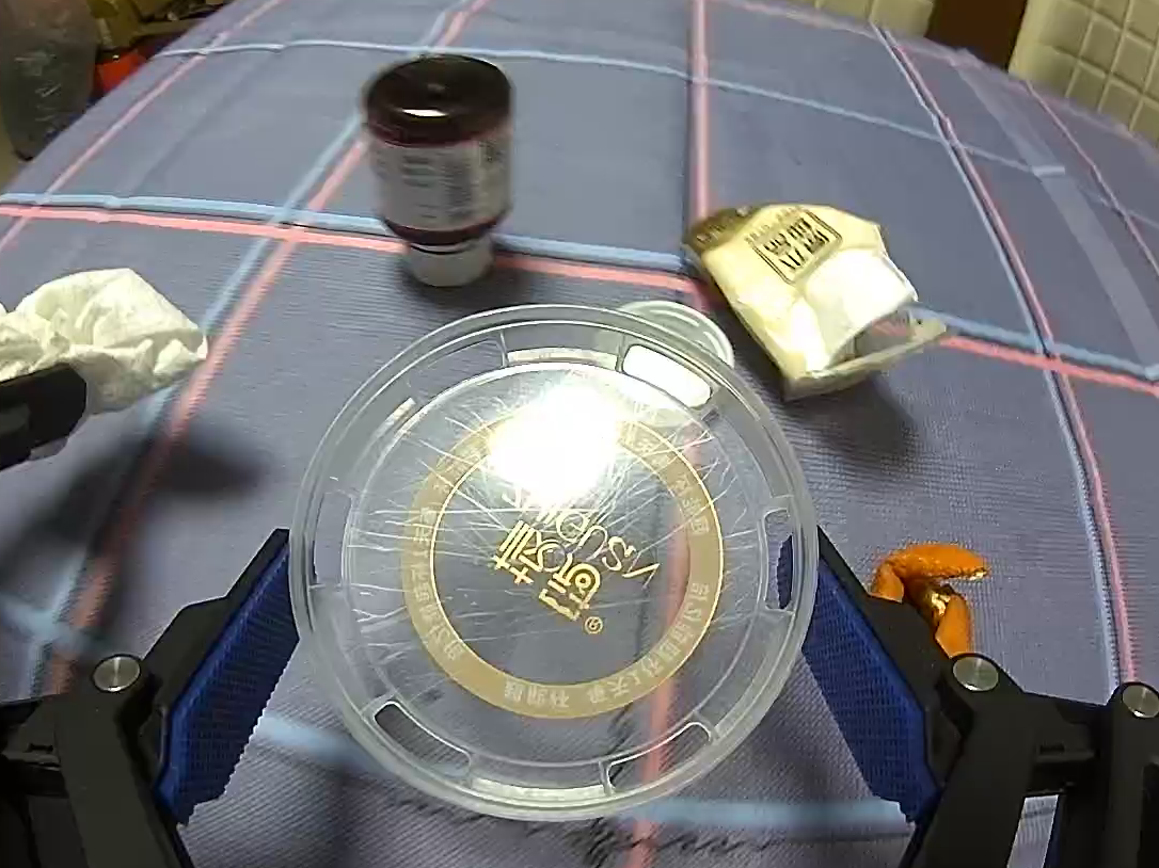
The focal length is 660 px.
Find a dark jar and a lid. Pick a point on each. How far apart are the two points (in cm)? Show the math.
Dark jar: pixel (438, 117), depth ≈ 16.4 cm
Lid: pixel (544, 527), depth ≈ 11.4 cm
Offset across the image ≈ 9.9 cm
Depth offset = 16.4 - 11.4 = 5.0 cm
Distance = √(offset across the image² + depth offset²) = √(9.9² + 5.0²) = 11.1 cm
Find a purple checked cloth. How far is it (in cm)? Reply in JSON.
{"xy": [1042, 402], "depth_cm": 19.7}
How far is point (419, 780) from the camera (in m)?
0.09
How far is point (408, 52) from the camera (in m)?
0.34
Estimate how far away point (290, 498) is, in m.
0.16
